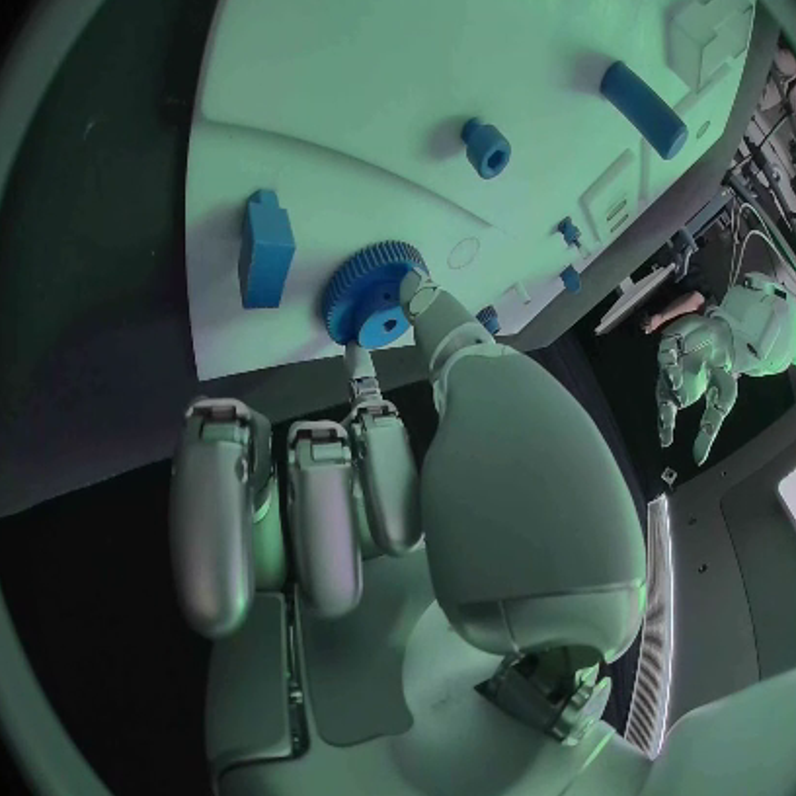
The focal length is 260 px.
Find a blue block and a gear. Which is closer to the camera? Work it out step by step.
Blue block: pixel (264, 250), depth ~ 5.8 cm
Gear: pixel (371, 297), depth ~ 11.7 cm
Depths: 5.8 < 11.7
Answer: blue block
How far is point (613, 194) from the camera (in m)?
0.154
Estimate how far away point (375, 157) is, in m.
0.065
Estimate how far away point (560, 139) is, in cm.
9.1
